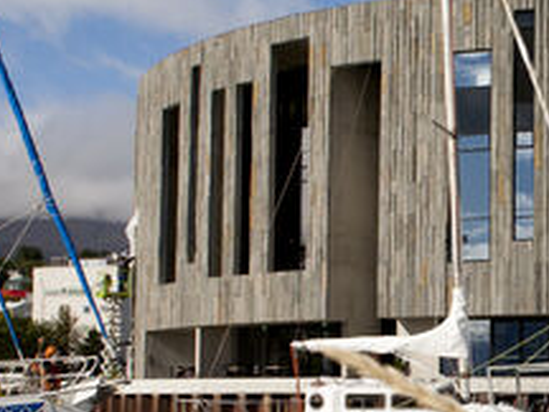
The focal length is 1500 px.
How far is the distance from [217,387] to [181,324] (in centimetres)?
486

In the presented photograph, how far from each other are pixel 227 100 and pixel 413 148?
22.8ft

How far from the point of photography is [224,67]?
134ft

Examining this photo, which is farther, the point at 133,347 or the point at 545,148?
the point at 133,347

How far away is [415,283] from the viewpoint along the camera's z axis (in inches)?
1370

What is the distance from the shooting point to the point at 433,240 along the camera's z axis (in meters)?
34.6

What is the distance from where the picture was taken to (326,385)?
2204 cm

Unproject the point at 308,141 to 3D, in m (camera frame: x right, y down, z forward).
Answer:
(0.89, -1.62, 38.24)

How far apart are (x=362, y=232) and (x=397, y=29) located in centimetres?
541

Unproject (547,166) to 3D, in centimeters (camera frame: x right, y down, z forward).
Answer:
(598, -91, 3306)

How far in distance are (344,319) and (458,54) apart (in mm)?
7212

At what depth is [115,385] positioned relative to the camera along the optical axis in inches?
915

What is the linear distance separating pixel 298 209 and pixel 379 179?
12.6 ft

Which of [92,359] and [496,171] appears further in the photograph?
[496,171]

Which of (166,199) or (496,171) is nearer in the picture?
(496,171)

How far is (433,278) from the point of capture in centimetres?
3431

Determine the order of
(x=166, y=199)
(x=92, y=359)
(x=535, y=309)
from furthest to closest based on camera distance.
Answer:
(x=166, y=199) → (x=535, y=309) → (x=92, y=359)

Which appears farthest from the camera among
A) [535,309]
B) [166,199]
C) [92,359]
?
[166,199]

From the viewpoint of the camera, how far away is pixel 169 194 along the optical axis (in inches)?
1733

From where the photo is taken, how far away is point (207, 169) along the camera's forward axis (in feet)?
135

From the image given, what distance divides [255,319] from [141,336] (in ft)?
23.2

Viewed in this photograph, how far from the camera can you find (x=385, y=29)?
1438 inches

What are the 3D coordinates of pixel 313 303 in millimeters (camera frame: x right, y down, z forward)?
(967, 2373, 37226)
